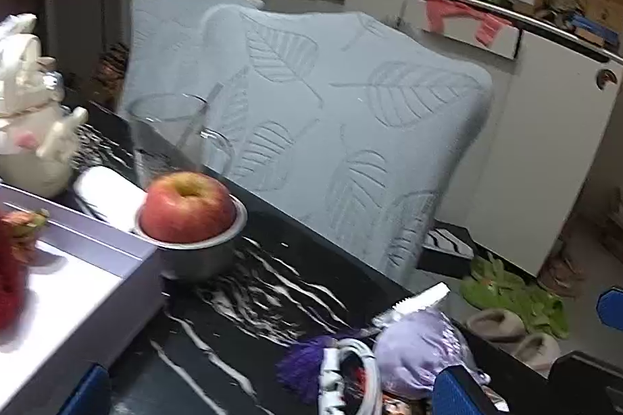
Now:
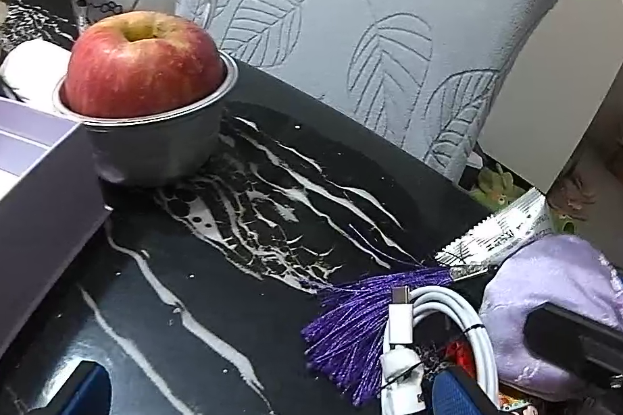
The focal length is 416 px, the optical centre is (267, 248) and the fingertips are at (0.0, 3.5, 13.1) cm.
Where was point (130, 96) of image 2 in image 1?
[184, 232]
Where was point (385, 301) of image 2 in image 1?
[324, 348]
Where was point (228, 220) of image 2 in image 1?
[237, 304]
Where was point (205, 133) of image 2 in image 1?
[226, 251]
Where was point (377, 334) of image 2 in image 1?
[319, 366]
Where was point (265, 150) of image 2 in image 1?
[262, 260]
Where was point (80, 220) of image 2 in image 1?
[150, 302]
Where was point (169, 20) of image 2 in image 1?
[204, 182]
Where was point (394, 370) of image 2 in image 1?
[325, 384]
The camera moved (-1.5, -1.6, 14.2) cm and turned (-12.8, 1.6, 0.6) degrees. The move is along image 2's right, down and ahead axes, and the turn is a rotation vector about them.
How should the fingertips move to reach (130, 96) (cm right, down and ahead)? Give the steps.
Same point in image 1: (184, 232)
Lens distortion: too large to triangulate
Depth ≈ 16.3 cm
Right of the camera ≈ -5.9 cm
Down from the camera ≈ -6.5 cm
From the fingertips = (right, down, depth) - fingertips = (-5.9, -6.5, 16.3) - (0.0, 3.5, 13.1) = (-5.9, -10.0, 3.2) cm
Is that point where the fingertips would close? no
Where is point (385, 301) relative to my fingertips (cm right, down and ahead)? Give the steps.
Same point in image 1: (324, 348)
Lens distortion: small
Corrected for the turn = (324, 348) rotated by (12.8, -1.6, -0.6) degrees = (311, 253)
Parallax in x = 311 - 385 = -74 px
Pixels from centre = 311 - 267 = 44 px
Depth = (focal length · move right - pixels from centre · move ahead) / parallax = (416 · (-1.5) - 44 · 14.2) / (-74) = (-624 - 624.8) / (-74) = -1248.8 / (-74) = 16.9 cm
Right of the camera ≈ 5.0 cm
Down from the camera ≈ 2.2 cm
From the fingertips = (right, down, depth) - fingertips = (5.0, 2.2, 16.9) - (0.0, 3.5, 13.1) = (5.0, -1.3, 3.8) cm
Is that point where the fingertips would close? no
